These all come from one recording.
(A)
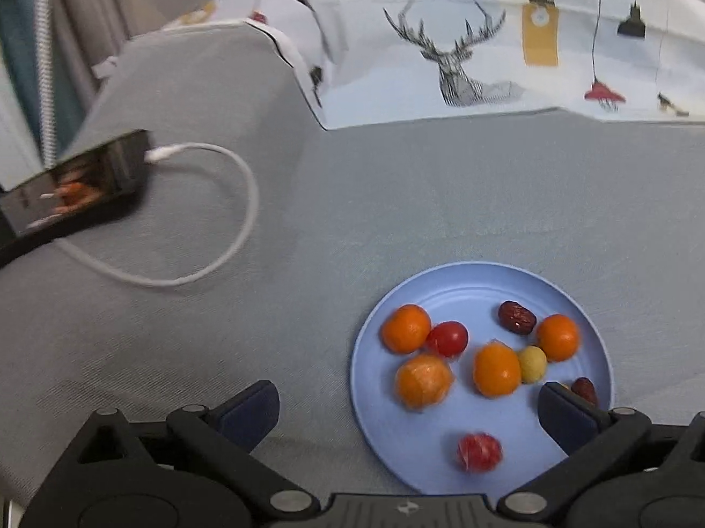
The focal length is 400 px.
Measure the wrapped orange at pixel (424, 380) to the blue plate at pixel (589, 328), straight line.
14 cm
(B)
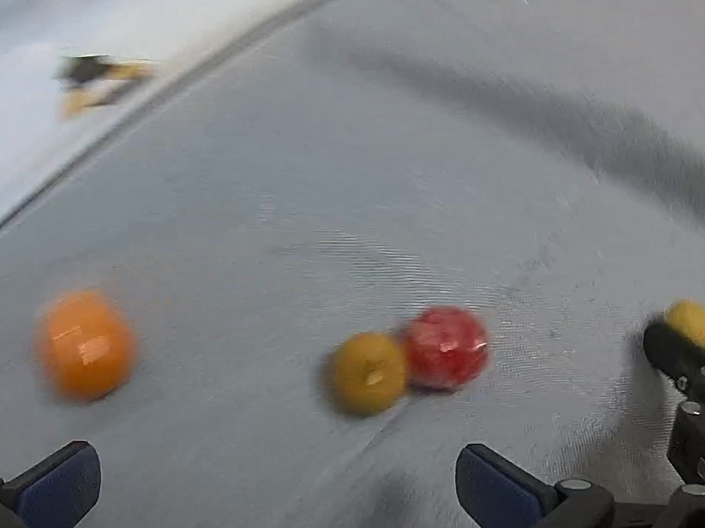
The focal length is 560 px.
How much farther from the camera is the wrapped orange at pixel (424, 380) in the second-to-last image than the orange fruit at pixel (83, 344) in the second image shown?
8 cm
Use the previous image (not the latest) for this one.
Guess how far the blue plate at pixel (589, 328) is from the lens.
30 cm
